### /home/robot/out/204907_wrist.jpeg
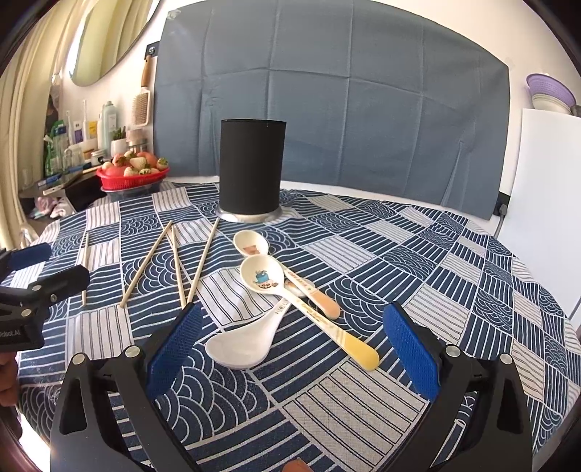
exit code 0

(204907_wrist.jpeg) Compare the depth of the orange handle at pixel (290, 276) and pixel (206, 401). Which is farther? The orange handle at pixel (290, 276).
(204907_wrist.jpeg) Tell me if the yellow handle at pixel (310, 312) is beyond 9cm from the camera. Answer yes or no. Yes.
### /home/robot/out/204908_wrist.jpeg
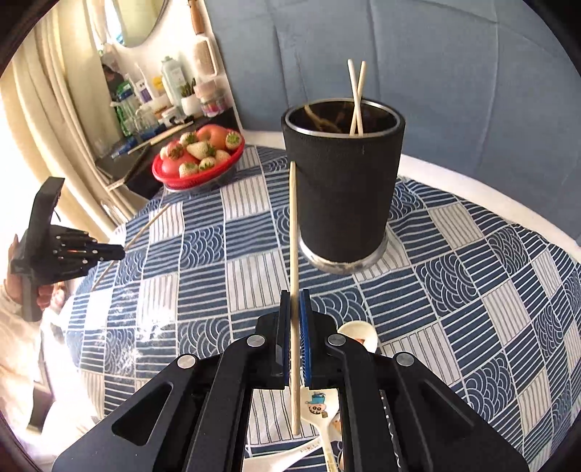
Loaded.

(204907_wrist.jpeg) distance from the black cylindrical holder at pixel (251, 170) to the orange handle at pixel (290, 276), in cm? Roughly 18.2cm.
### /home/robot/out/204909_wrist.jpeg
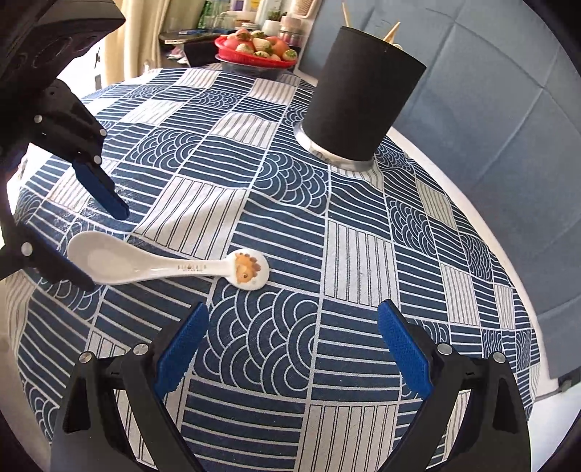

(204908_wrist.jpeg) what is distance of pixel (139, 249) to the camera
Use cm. Roughly 33.5cm.
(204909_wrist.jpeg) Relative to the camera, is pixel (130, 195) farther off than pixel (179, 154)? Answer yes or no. No.
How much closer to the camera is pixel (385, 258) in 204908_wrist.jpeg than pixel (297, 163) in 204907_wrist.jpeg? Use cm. 32.1cm.
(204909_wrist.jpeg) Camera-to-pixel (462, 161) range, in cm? Roughly 31.7cm.
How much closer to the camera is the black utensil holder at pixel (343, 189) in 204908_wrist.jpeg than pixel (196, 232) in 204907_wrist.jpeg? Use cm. 13.3cm.
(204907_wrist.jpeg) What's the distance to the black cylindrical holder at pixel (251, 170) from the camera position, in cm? Roughly 32.0cm.
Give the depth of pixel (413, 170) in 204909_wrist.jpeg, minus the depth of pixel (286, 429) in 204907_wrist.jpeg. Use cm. 21.1cm.
